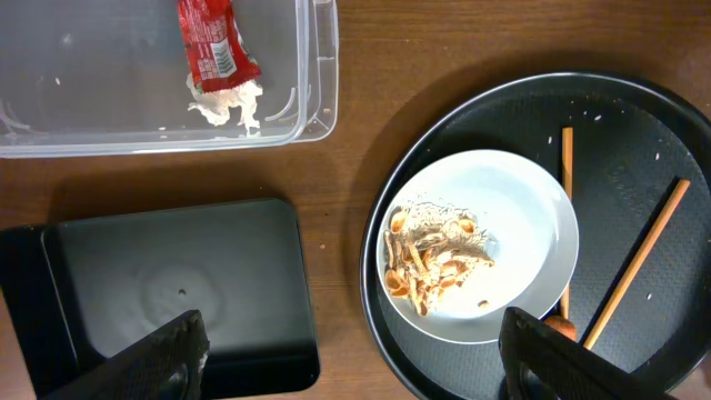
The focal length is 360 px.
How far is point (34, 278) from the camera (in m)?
0.34
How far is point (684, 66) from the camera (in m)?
0.33
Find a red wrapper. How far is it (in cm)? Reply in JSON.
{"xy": [223, 67], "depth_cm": 28.8}
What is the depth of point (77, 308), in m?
0.36
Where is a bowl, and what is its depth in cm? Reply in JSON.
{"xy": [490, 182], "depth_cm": 33.2}
